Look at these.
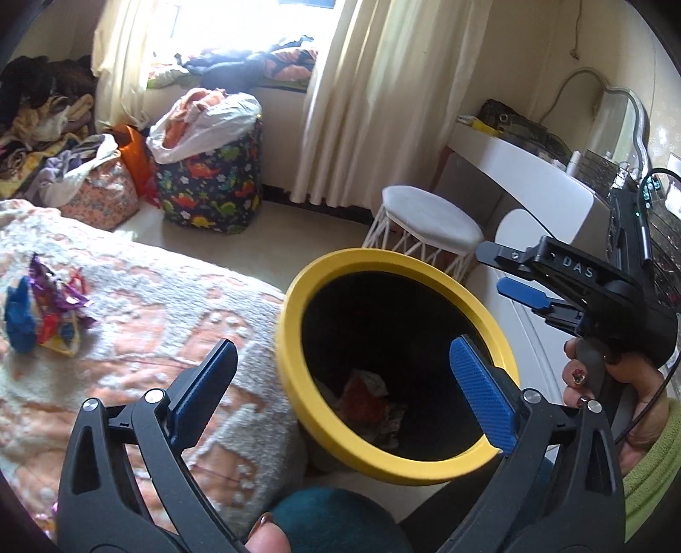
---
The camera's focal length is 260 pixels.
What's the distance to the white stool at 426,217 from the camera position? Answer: about 701 mm
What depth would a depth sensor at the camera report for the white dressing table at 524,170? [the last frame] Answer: about 555 mm
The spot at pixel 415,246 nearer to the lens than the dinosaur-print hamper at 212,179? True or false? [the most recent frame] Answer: true
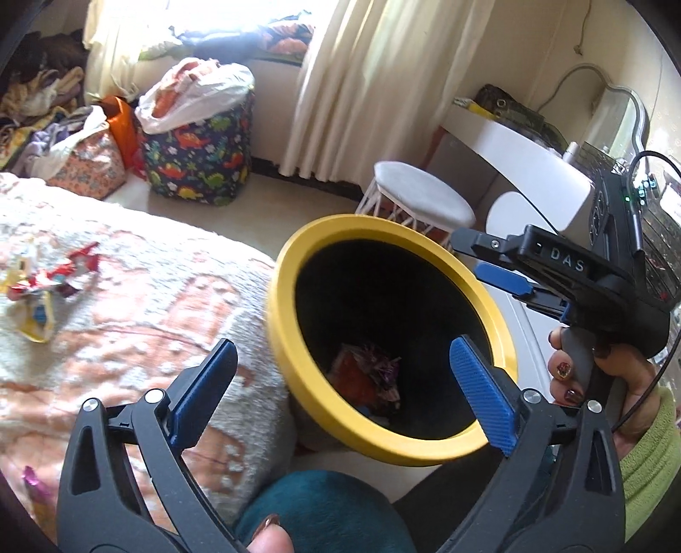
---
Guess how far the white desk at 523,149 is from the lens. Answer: about 532 mm
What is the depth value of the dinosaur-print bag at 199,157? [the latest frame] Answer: about 841 mm
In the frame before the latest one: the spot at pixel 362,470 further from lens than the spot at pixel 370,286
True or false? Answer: false
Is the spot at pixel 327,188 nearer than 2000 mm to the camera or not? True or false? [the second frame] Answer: true
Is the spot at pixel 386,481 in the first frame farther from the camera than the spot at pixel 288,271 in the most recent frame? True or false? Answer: false
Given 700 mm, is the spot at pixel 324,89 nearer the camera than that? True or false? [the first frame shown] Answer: false
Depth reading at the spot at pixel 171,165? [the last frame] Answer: about 841 mm
